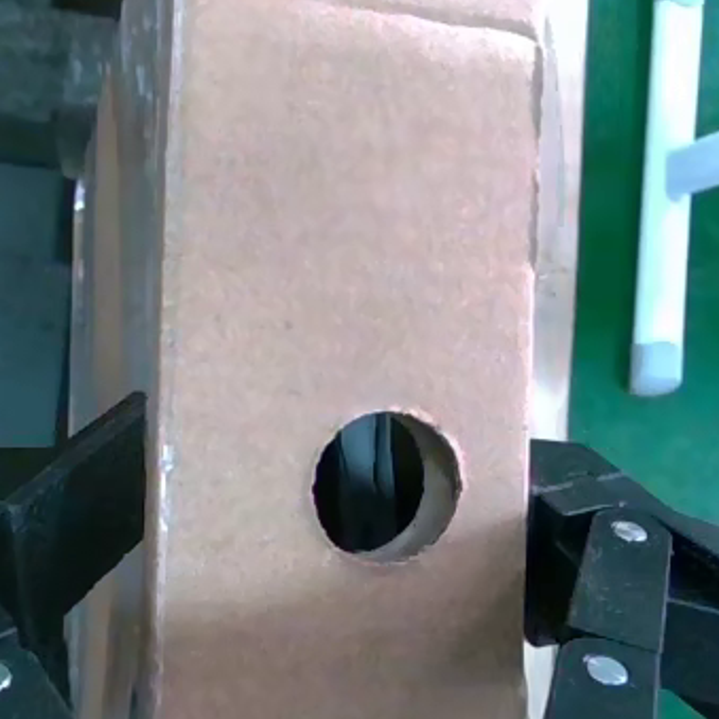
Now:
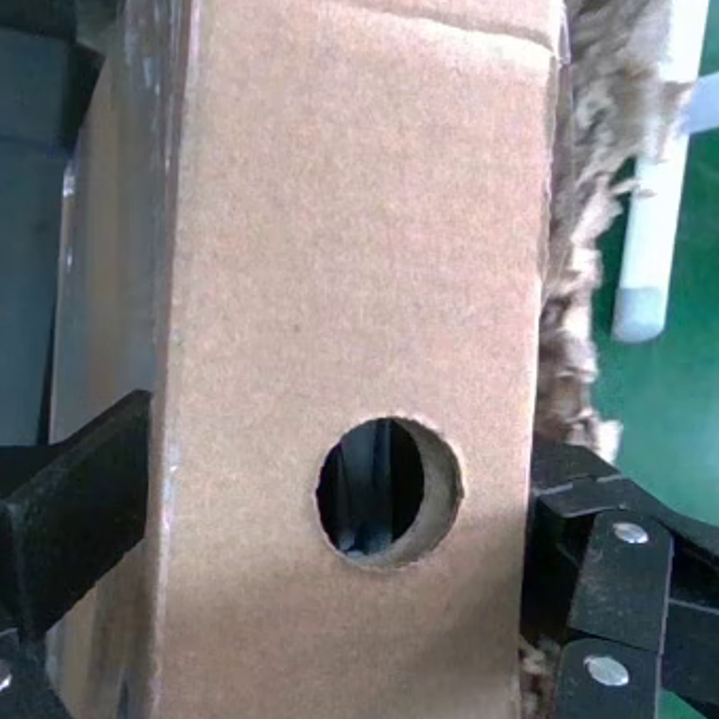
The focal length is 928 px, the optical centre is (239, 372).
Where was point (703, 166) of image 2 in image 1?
[709, 223]
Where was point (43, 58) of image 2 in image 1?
[37, 185]
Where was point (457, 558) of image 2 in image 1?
moved
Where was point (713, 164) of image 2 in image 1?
out of view
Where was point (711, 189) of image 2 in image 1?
out of view
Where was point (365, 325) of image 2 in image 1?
moved
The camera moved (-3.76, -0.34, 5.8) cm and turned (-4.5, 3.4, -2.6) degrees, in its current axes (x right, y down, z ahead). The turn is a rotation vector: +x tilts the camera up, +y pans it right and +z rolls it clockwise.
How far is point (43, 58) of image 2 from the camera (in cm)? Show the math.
Same point in image 1: (37, 185)
Lens distortion: small
Without the rotation = (37, 185) rotated by (4.5, -3.4, 2.6) degrees = (-15, 94)
Disparity in x = -15 - 43 = -58 px
Pixels from centre = -15 - 239 = -254 px
Depth = (focal length · move right - pixels from centre · move ahead) / disparity = (928 · (-3.76) - (-254) · 5.8) / (-58) = (-3489.28 - (-1473.2)) / (-58) = -2016.08 / (-58) = 34.8 cm
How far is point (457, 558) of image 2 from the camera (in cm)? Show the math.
Same point in image 1: it moved, so can't triangulate
Estimated depth ≈ 11.9 cm
